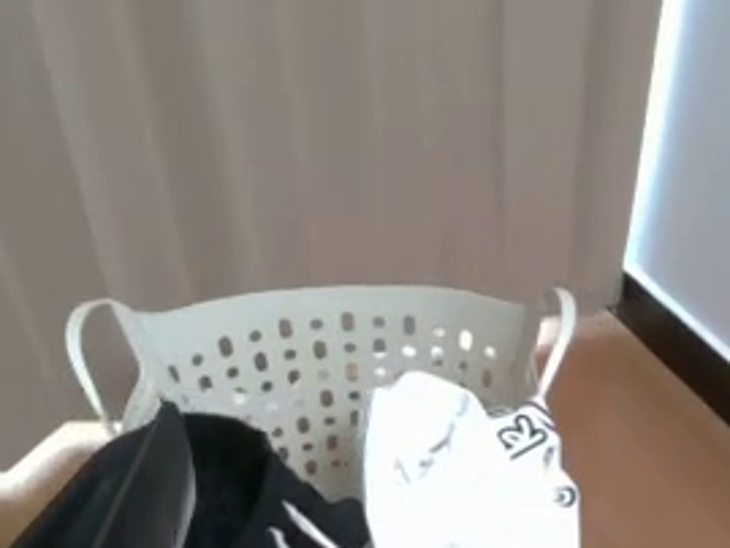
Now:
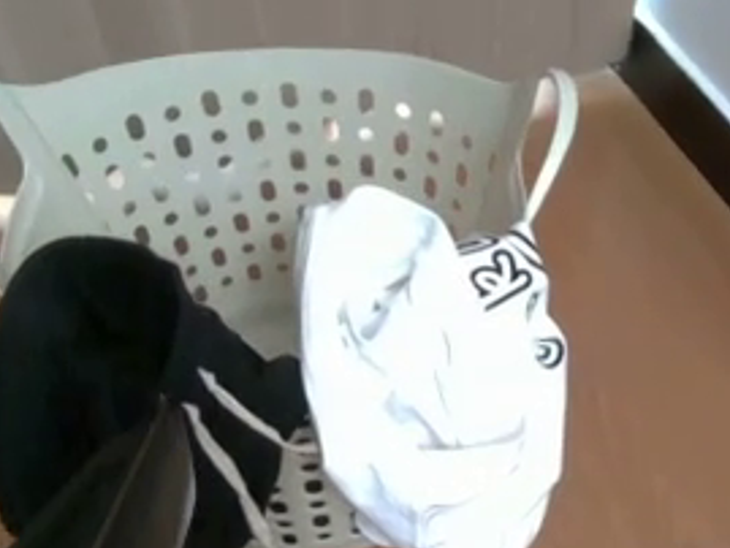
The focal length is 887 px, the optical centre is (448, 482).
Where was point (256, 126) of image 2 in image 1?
[320, 346]
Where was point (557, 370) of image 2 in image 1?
[571, 510]
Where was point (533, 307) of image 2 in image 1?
[549, 460]
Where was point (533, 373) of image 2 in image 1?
[551, 510]
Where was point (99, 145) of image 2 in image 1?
[196, 359]
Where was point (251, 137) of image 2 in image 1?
[315, 354]
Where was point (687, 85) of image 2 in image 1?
[673, 320]
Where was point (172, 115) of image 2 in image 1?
[255, 337]
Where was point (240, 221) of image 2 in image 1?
[302, 423]
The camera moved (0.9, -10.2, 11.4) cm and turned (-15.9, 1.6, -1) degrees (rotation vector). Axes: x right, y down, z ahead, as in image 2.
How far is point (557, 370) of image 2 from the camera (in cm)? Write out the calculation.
Same point in image 1: (571, 510)
Lens distortion: small
Corrected for the turn = (571, 510) rotated by (15.9, -1.6, 1) degrees = (551, 262)
Disparity in y = 262 - 370 = -108 px
Pixels from centre = 262 - 482 = -220 px
Depth = (focal length * move down - pixels from centre * move ahead) / disparity = (887 * (-10.2) - (-220) * 11.4) / (-108) = (-9047.4 - (-2508)) / (-108) = -6539.4 / (-108) = 60.5 cm
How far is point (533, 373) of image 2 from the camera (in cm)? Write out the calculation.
Same point in image 1: (551, 510)
Lens distortion: small
Corrected for the turn = (551, 510) rotated by (15.9, -1.6, 1) degrees = (530, 261)
Disparity in y = 261 - 373 = -112 px
Pixels from centre = 261 - 482 = -221 px
Depth = (focal length * move down - pixels from centre * move ahead) / disparity = (887 * (-10.2) - (-221) * 11.4) / (-112) = (-9047.4 - (-2519.4)) / (-112) = -6528 / (-112) = 58.3 cm
